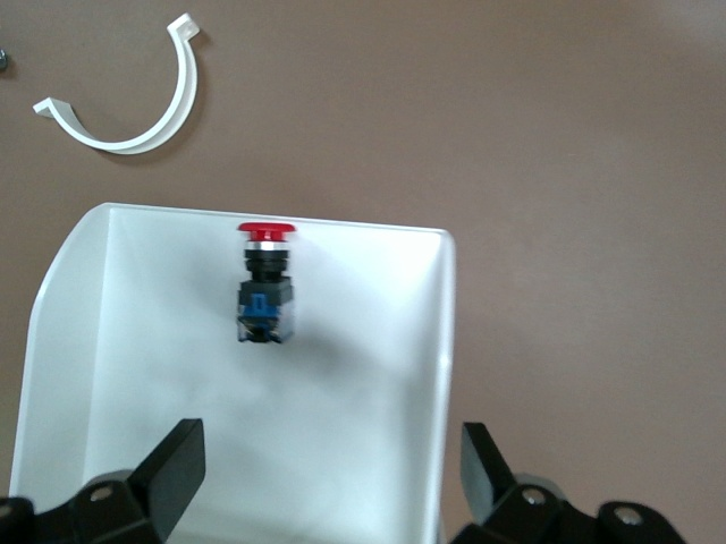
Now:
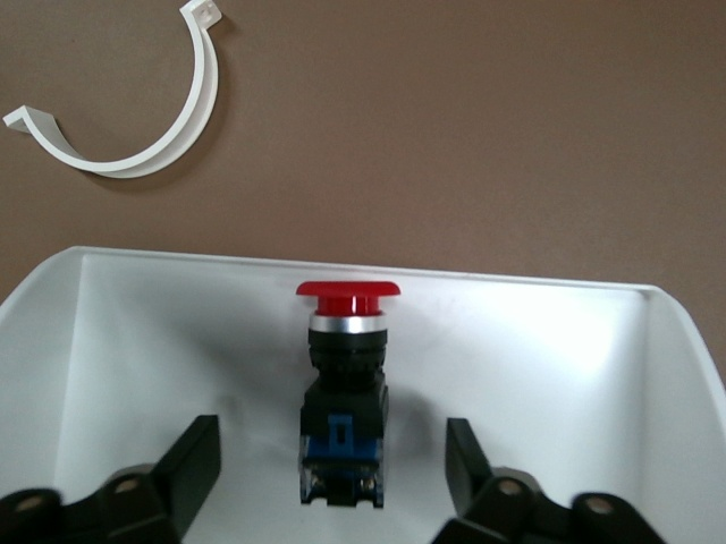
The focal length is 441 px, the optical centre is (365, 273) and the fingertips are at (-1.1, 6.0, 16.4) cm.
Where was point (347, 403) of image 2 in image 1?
[263, 288]
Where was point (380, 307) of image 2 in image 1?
[285, 238]
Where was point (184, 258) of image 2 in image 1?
[175, 211]
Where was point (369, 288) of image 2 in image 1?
[277, 226]
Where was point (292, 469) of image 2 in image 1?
[234, 324]
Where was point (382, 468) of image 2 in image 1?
[281, 323]
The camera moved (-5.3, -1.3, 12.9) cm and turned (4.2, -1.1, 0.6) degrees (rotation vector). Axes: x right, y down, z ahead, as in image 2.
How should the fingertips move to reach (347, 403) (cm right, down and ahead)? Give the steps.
In image 1: (263, 288)
Lens distortion: small
Without the rotation = (263, 288) rotated by (-4.2, 1.1, -0.6) degrees = (272, 321)
Parallax in y = 321 − 403 = -82 px
Pixels from centre = 321 − 273 = 48 px
Depth = (focal length × move down − pixels from centre × move ahead) ÷ parallax = (441 × (-1.3) − 48 × 12.9) ÷ (-82) = (-573.3 − 619.2) ÷ (-82) = -1192.5 ÷ (-82) = 14.5 cm
Right of the camera = (x − centre x) × depth ÷ focal length = (347 − 365) × 14.5 ÷ 441 = -0.6 cm
Down from the camera = (y − centre y) × depth ÷ focal length = (403 − 273) × 14.5 ÷ 441 = 4.3 cm
Offset = (right, down, depth) − fingertips = (-0.6, 4.3, 14.5) − (-1.1, 6.0, 16.4) = (0.5, -1.7, -1.9) cm
Is that point where the fingertips would close? no
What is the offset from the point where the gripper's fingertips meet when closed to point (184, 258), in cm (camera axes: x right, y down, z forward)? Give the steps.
In image 1: (175, 211)
Lens distortion: small, but the parallax is too slight for a reliable depth
Depth ≈ 19.0 cm
Right of the camera = (x − centre x) × depth ÷ focal length = (184 − 365) × 19.0 ÷ 441 = -7.8 cm
Down from the camera = (y − centre y) × depth ÷ focal length = (258 − 273) × 19.0 ÷ 441 = -0.6 cm
Offset = (right, down, depth) − fingertips = (-7.8, -0.6, 19.0) − (-1.1, 6.0, 16.4) = (-6.7, -6.6, 2.6) cm
Is that point where the fingertips would close? no
